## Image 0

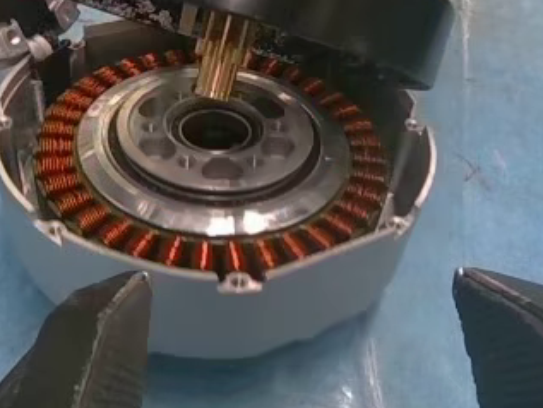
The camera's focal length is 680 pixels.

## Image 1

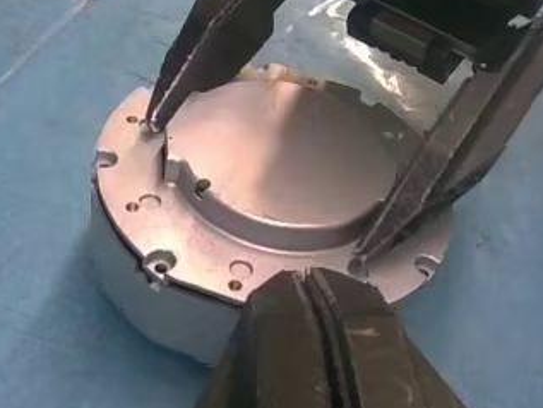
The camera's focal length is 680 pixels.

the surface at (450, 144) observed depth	15.3 cm.
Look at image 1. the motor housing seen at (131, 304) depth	15.7 cm.
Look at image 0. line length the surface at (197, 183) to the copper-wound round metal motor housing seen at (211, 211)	0.7 cm.
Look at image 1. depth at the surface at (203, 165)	15.9 cm.
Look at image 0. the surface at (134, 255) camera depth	12.4 cm.
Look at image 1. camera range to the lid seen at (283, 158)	16.4 cm.
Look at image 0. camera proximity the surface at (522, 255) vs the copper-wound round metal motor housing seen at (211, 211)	The copper-wound round metal motor housing seen at (211, 211).
